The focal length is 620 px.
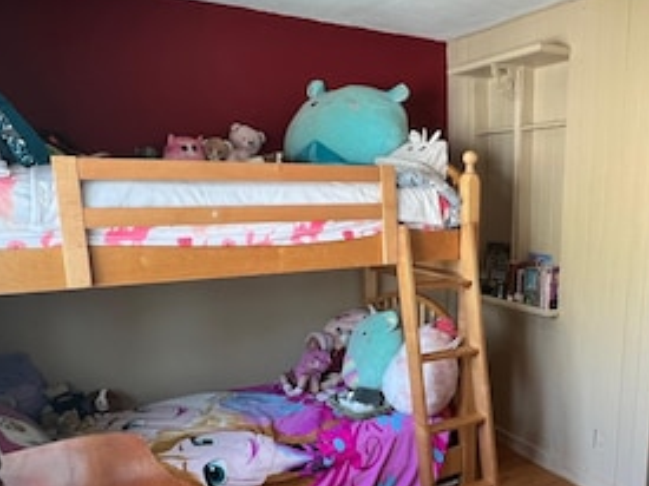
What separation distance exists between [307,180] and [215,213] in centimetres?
35

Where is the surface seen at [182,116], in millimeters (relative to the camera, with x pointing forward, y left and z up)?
(3164, 605, 557)

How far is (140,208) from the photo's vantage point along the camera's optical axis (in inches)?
85.3

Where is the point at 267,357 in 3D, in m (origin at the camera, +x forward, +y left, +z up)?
(3.48, 0.28, -0.64)

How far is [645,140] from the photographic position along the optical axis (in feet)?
7.84

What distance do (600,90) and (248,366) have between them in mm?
2235

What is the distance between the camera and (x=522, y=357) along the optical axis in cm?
318

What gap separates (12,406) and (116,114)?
1.30 metres

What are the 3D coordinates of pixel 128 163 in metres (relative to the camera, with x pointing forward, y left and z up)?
(2.14, 0.57, 0.23)

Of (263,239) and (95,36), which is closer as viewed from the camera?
(263,239)

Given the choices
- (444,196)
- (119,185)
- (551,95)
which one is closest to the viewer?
(119,185)

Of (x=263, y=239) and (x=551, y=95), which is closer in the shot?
(x=263, y=239)

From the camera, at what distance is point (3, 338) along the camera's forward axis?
3011 mm

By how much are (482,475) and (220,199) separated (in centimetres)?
165

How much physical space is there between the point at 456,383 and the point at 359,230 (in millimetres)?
821

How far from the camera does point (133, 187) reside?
7.11ft

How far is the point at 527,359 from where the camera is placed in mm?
3139

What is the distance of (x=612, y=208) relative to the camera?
8.37 ft

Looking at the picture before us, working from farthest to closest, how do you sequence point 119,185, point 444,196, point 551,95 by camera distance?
point 551,95 → point 444,196 → point 119,185

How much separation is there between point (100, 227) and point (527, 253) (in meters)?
2.04

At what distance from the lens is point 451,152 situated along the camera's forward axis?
364 cm

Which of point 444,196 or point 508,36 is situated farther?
point 508,36

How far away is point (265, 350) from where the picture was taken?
11.4 ft
